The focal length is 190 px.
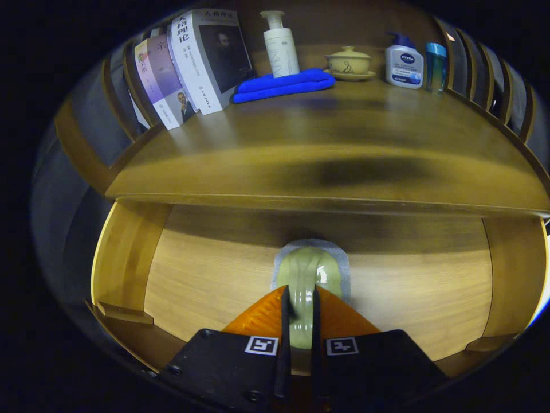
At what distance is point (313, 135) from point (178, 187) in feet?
0.369

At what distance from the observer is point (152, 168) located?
17.3 centimetres

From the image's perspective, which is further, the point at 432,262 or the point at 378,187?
the point at 432,262

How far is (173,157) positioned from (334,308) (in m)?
0.208

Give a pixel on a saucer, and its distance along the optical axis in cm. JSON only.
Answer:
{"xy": [350, 77], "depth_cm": 20.4}

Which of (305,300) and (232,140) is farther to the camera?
(232,140)

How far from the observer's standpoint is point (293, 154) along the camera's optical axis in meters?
0.122

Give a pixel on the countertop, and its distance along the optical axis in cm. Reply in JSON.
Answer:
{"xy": [336, 148], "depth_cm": 11.6}

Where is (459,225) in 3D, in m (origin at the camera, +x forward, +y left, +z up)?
(0.155, -0.239, -0.026)

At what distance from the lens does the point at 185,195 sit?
126 millimetres

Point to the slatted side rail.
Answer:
(485,74)

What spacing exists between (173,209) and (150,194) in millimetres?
171

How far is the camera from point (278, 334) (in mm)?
74

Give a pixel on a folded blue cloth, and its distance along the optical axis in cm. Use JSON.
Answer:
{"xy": [285, 85], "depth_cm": 19.5}

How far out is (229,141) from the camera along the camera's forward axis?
0.505ft

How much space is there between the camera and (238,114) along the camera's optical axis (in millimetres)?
194

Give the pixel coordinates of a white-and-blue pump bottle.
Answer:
[404, 64]

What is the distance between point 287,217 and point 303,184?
134mm

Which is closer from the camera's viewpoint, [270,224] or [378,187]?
[378,187]

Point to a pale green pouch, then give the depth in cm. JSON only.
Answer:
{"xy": [310, 273], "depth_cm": 13.6}

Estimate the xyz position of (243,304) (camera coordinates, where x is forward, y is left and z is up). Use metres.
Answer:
(0.180, 0.040, -0.123)

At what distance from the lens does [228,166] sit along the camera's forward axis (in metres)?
0.131

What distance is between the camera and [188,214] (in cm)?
28.2
